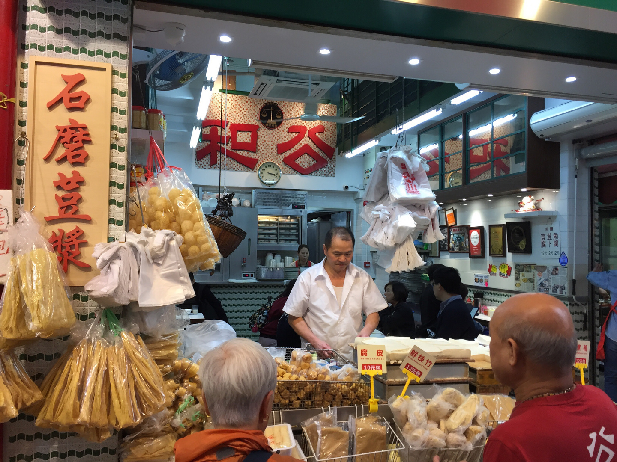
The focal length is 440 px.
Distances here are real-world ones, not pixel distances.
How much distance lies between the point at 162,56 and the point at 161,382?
7.71 feet

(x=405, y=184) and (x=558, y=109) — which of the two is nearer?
(x=405, y=184)

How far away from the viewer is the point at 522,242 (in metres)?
6.77

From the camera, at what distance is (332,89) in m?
10.3

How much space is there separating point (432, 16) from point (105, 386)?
250cm

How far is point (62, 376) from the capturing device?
189 centimetres

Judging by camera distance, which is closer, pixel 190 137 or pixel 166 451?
pixel 166 451

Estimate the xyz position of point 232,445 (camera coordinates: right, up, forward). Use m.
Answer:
(-0.21, -0.60, 1.25)

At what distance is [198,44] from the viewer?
2.84 m

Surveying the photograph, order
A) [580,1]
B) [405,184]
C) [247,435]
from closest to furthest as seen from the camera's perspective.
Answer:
1. [247,435]
2. [580,1]
3. [405,184]

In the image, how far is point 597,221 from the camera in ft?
20.4

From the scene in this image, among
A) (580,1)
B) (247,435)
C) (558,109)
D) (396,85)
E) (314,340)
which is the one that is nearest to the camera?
(247,435)

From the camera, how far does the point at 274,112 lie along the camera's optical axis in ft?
31.9

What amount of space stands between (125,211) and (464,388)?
203cm

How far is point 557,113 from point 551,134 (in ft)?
1.18

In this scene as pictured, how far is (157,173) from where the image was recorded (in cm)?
256

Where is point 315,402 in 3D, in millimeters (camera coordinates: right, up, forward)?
(33, -861, 2215)

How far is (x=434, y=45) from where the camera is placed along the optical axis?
111 inches

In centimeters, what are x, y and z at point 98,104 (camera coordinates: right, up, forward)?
(-102, 62, 215)

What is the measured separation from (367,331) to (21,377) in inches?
90.7

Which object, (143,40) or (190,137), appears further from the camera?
(190,137)

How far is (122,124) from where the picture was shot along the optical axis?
2.22m

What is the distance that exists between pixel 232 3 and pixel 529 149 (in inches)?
207
